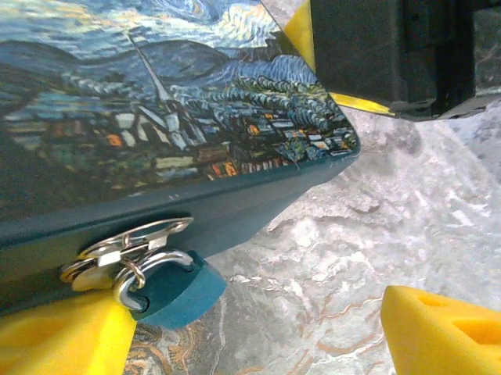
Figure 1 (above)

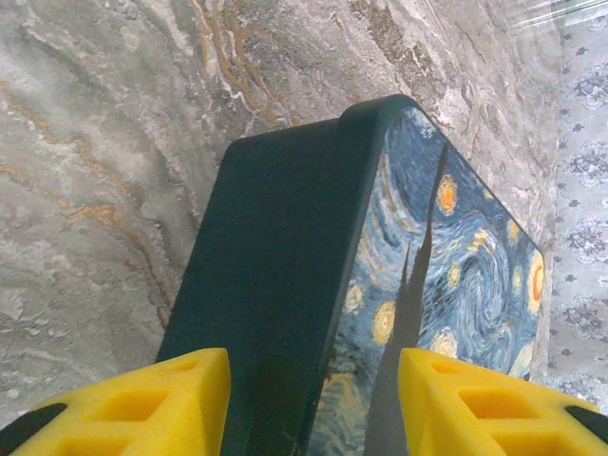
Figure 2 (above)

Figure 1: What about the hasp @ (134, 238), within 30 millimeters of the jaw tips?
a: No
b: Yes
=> a: No
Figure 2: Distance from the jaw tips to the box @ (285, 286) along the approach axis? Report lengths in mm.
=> 9 millimeters
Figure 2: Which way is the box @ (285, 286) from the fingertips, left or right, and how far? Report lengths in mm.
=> 6 millimeters to the left
